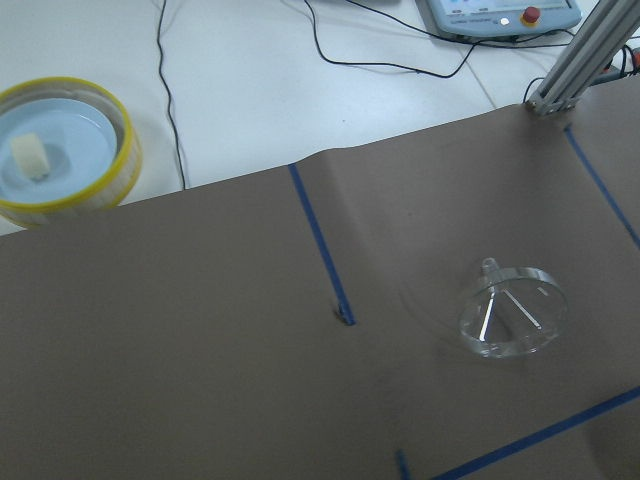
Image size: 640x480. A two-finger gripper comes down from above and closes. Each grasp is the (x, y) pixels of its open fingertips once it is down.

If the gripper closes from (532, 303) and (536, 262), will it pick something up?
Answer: Yes

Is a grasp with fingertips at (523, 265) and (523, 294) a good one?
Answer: Yes

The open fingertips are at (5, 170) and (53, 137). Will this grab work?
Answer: Yes

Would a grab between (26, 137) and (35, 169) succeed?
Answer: Yes

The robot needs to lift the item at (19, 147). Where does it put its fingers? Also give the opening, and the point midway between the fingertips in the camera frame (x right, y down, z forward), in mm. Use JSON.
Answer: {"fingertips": [[7, 159], [52, 146]], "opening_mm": 54, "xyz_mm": [-364, -112, 582]}

